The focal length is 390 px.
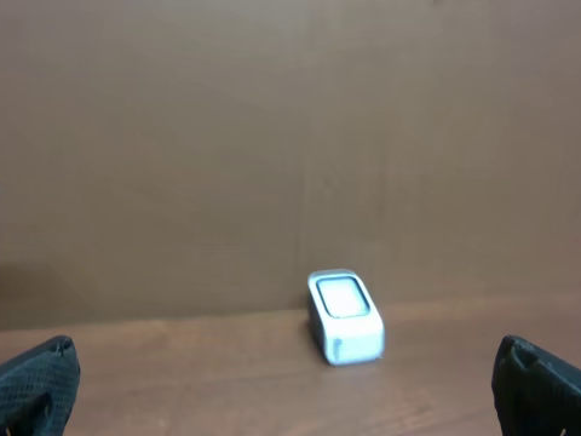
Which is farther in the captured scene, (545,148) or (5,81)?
(545,148)

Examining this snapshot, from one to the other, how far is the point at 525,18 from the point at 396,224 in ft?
1.278

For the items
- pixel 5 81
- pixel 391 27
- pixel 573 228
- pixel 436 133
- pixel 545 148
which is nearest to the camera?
pixel 5 81

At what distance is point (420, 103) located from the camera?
647 mm

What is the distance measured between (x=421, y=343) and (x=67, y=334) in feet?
1.865

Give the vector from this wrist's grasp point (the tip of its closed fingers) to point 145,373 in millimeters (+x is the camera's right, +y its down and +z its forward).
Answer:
(-197, 182, 442)

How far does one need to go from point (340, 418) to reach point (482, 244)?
454 millimetres

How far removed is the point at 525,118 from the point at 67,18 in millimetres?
738

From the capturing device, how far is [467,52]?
63.7 cm

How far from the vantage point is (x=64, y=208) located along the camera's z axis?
59.3 cm

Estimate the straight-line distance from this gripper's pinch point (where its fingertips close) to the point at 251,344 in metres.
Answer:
0.542

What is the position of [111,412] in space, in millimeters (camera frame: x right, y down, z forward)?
(-218, 237, 470)

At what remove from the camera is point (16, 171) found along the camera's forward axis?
1.853 feet

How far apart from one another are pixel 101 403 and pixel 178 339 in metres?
0.149

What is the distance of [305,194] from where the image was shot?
2.156 ft

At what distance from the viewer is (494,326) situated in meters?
0.683

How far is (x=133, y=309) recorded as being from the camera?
66.3cm

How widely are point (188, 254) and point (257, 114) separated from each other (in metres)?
0.255

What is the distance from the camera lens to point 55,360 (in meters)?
0.086

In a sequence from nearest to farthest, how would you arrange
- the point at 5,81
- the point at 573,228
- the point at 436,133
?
the point at 5,81
the point at 436,133
the point at 573,228

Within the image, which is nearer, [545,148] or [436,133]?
[436,133]

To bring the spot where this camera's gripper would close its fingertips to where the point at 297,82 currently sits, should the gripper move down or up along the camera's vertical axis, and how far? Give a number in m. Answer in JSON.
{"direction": "up", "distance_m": 0.239}

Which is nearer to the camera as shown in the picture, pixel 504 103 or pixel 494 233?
pixel 504 103

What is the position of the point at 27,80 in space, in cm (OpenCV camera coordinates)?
(-36.6, -19.1, 53.2)

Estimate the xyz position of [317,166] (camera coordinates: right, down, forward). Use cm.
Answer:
(4.4, -8.4, 64.6)

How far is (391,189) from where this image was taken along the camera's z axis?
684 mm

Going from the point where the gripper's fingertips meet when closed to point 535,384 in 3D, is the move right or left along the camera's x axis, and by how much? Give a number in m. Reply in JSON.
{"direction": "right", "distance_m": 0.047}
